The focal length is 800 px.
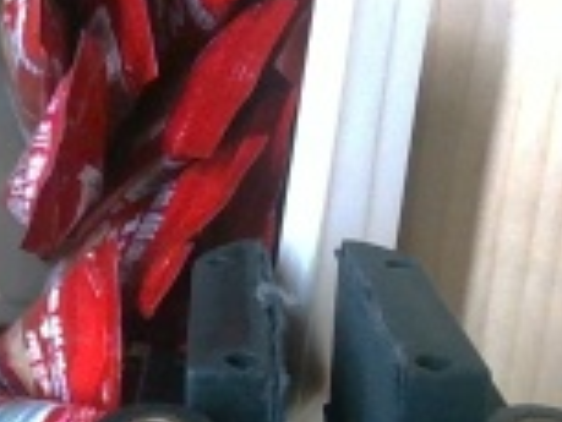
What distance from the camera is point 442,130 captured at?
0.580 ft

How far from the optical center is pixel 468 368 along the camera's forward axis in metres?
0.075

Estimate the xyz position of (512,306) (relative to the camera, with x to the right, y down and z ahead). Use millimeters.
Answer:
(44, 19, 156)

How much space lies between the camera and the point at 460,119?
0.569ft

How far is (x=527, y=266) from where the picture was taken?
0.508ft

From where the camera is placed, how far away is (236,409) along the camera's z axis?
0.077 metres

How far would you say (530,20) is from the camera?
165 millimetres

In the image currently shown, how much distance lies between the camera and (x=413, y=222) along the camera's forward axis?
7.02 inches

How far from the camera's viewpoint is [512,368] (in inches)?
6.04

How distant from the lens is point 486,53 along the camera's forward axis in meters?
0.171
